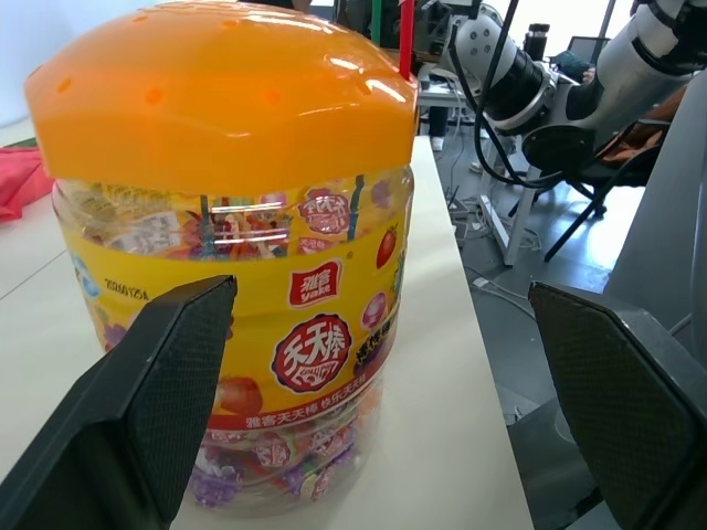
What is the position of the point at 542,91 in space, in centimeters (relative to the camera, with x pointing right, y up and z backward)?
(16.4, 15.1, -37.5)

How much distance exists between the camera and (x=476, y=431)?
23.8cm

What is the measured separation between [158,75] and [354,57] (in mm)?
51

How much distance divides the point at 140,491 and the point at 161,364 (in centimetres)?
1.8

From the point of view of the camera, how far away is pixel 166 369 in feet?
0.21

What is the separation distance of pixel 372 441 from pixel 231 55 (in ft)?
0.64

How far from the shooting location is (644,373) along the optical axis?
0.211 ft

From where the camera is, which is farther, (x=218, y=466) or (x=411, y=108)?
(x=218, y=466)

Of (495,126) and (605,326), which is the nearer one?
(605,326)

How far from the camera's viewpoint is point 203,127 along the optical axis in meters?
0.10

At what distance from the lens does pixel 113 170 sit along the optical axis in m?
0.10

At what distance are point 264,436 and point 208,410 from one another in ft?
0.24

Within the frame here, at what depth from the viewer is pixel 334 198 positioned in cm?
11.6

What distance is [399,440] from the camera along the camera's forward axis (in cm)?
23.2

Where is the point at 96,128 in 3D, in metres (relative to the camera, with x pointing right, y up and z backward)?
(-0.059, 0.031, -0.099)

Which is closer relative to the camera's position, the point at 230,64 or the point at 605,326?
the point at 605,326

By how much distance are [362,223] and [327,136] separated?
0.090ft

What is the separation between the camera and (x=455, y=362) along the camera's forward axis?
284mm

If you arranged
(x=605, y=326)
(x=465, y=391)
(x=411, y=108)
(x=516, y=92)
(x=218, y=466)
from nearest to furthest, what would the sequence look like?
1. (x=605, y=326)
2. (x=411, y=108)
3. (x=218, y=466)
4. (x=465, y=391)
5. (x=516, y=92)

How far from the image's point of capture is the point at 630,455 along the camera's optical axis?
6.7 cm

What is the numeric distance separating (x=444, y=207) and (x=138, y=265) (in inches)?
16.31

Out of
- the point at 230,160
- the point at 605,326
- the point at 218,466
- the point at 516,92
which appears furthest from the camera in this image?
the point at 516,92

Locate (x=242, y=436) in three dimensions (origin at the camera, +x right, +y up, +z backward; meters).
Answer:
(-0.037, -0.057, -0.144)
